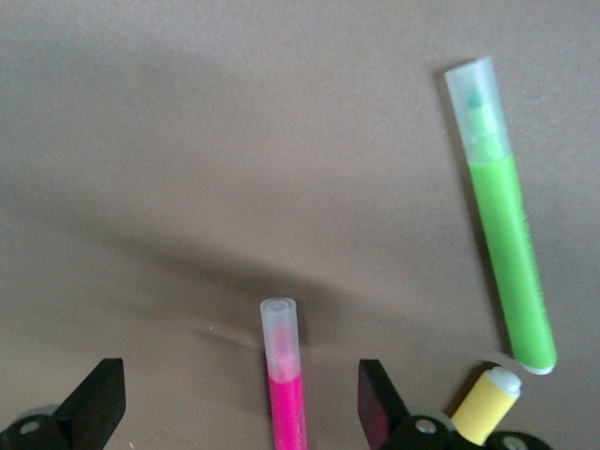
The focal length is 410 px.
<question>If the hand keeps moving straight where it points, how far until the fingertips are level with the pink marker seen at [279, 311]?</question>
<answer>roughly 1.3 centimetres</answer>
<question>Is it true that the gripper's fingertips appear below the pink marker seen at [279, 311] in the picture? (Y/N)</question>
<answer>Y</answer>
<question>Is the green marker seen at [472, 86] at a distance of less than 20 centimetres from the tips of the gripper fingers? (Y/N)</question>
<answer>Y</answer>
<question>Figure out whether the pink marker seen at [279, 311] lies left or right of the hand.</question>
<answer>right</answer>
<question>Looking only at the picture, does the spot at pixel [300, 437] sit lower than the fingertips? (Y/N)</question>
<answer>Y</answer>
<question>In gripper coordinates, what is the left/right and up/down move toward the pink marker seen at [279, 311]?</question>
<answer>right: 1.6 centimetres, up: 2.7 centimetres</answer>
